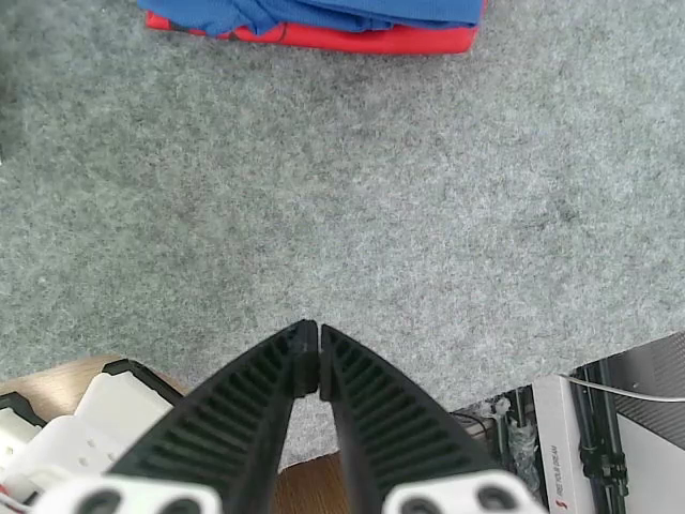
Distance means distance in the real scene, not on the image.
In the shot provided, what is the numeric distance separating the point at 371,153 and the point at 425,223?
4.9 centimetres

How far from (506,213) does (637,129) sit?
0.097 meters

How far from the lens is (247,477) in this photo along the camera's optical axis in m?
0.082

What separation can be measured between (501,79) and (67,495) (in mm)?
264

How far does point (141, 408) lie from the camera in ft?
0.766

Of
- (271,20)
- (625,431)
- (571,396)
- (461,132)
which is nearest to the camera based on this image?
(271,20)

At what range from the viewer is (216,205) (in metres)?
0.238

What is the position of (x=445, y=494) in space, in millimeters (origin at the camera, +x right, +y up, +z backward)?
(14, -36, -73)

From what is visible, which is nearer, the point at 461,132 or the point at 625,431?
the point at 461,132

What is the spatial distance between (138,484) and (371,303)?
20.2 centimetres

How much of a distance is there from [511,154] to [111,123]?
206 millimetres

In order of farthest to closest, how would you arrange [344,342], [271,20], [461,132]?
[461,132]
[271,20]
[344,342]

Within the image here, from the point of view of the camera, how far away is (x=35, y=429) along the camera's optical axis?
231 millimetres

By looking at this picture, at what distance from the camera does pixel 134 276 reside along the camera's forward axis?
9.24 inches

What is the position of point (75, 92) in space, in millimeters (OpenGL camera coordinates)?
(-122, 73, -214)

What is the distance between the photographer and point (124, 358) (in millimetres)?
241

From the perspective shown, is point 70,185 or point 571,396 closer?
point 70,185

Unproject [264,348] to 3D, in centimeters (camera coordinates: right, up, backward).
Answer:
(-2.2, -2.2, -11.9)

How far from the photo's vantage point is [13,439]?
0.220m

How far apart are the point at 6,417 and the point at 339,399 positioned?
0.670 ft

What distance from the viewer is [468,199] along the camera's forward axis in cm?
27.2

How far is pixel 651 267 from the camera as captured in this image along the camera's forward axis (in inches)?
12.32

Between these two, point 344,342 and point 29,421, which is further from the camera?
point 29,421
